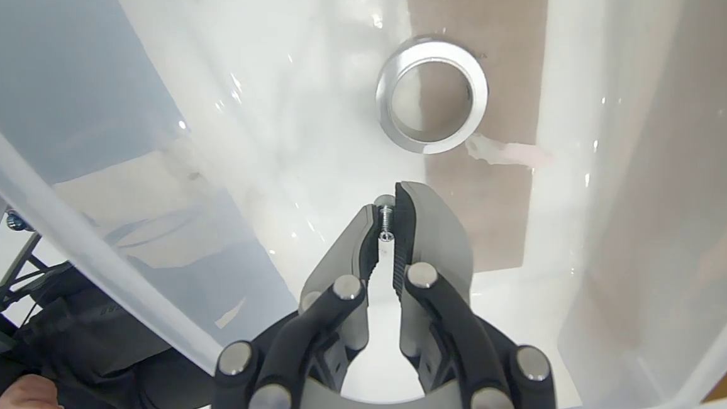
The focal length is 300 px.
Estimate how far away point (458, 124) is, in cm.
14.4
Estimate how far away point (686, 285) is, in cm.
13.6
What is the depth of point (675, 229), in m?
0.144
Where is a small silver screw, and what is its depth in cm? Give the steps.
Location: (385, 203)
Edge pixels: (384, 195), (384, 241)
Span in the image = 241 − 195 = 46 px
Physical span ≈ 2.0 cm
Distance from the camera = focal length × physical span ÷ span in the image = 300 × 2.0 ÷ 46 = 13.0 cm
